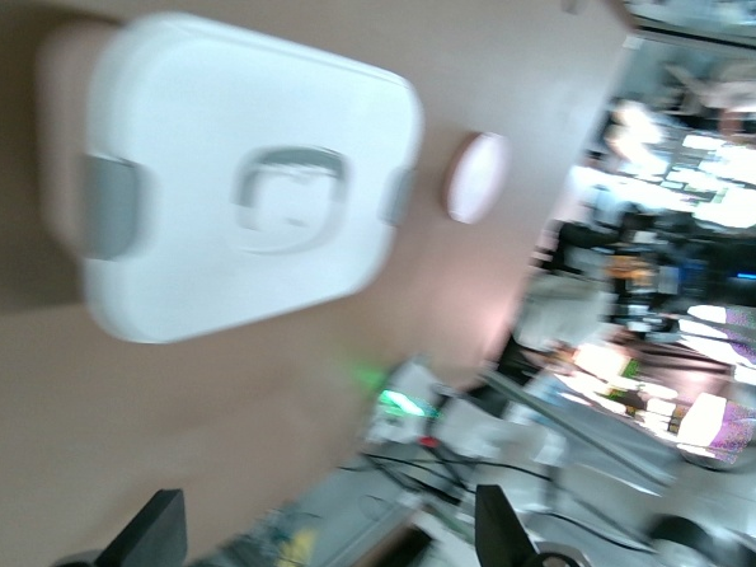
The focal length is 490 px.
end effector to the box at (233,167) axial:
21.8 cm
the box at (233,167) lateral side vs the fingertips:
left
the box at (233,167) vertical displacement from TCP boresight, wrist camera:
15.1 cm up
